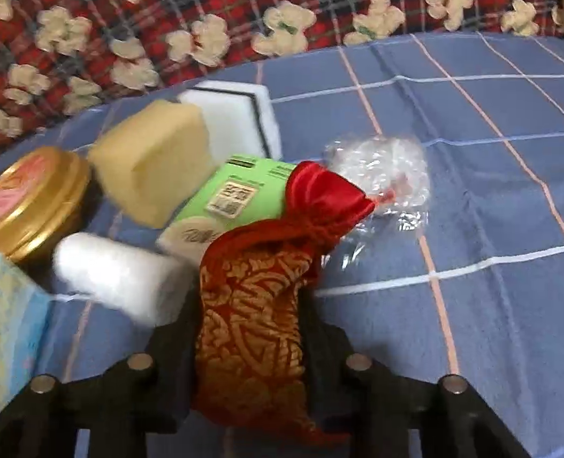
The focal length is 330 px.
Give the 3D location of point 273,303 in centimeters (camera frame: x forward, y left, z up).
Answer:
(10.0, 0.2, -2.3)

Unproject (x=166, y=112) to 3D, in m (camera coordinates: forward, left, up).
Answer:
(0.178, 0.068, 0.069)

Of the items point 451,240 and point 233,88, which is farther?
point 233,88

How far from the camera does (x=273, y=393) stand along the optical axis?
83 mm

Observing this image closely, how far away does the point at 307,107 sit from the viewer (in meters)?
0.25

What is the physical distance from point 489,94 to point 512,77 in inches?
2.12

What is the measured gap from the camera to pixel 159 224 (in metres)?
0.19

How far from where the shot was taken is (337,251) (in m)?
0.16

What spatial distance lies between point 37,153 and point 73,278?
0.445 feet

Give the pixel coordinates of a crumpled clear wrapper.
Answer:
(380, 173)

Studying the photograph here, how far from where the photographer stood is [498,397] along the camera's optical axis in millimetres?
97

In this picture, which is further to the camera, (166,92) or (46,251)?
(166,92)

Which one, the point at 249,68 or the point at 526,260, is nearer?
the point at 526,260

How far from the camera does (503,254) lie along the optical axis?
0.444ft

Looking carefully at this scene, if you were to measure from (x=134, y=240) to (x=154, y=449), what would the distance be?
0.414ft

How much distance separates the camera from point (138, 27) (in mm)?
293

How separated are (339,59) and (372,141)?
0.18 metres

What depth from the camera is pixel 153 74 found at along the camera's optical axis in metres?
0.35
